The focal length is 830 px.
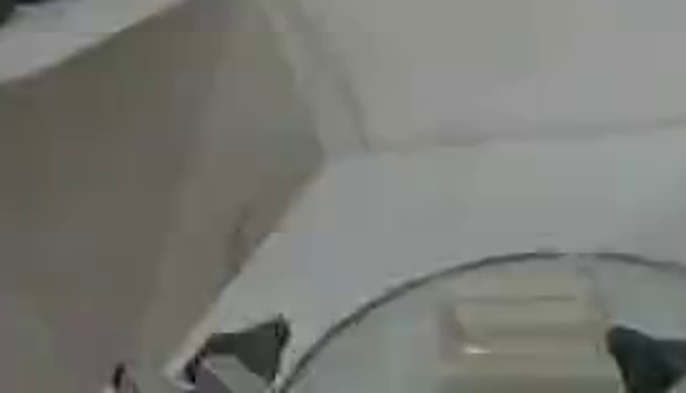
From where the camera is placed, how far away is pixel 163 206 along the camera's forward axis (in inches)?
35.70

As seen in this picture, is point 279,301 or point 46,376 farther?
point 46,376

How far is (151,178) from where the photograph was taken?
899 mm

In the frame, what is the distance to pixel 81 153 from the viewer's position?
911 mm

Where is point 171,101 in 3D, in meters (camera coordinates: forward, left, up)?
(0.858, 0.173, 0.098)

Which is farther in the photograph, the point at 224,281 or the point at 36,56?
the point at 224,281

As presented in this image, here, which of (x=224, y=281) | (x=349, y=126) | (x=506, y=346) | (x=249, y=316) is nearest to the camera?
(x=506, y=346)

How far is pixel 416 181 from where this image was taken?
2.372ft

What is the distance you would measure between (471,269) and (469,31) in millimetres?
275

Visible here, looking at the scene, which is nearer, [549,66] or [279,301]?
[279,301]

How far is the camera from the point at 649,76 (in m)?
0.711

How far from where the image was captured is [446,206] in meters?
0.667

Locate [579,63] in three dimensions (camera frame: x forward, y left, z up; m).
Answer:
(0.726, -0.214, 0.120)

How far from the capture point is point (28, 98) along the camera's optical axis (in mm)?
901

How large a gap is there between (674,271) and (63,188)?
672mm

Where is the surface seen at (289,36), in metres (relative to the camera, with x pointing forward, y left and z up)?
(0.801, 0.051, 0.156)

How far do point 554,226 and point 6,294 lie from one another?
697mm

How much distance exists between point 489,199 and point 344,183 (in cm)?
15.3

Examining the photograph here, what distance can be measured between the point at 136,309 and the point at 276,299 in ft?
1.391

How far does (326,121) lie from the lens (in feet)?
2.700

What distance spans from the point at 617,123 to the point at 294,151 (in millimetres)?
319

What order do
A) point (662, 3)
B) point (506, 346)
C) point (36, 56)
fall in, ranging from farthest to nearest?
point (662, 3)
point (36, 56)
point (506, 346)

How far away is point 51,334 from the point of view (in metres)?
1.023
